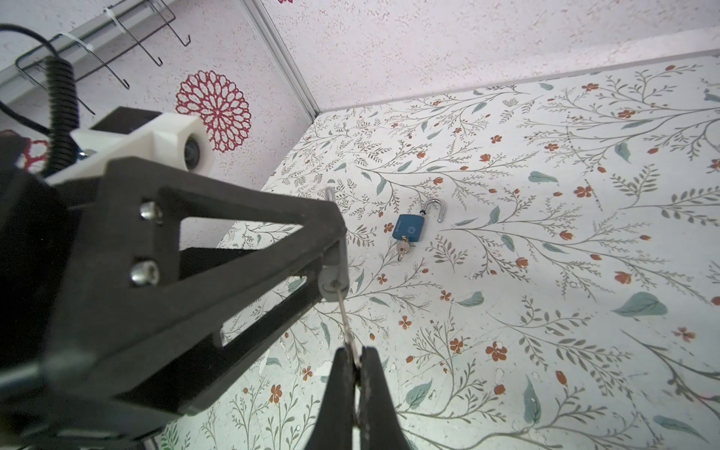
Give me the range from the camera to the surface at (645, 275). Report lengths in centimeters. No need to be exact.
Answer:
About 22 cm
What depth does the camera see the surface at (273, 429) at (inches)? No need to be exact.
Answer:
About 11 in
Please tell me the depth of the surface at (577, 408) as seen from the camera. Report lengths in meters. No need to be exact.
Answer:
About 0.20 m
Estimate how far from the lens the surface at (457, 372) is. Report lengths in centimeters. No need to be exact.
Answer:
About 24 cm
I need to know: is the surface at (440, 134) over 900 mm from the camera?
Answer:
Nope
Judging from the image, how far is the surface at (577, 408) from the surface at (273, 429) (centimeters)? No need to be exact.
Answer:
About 29 cm
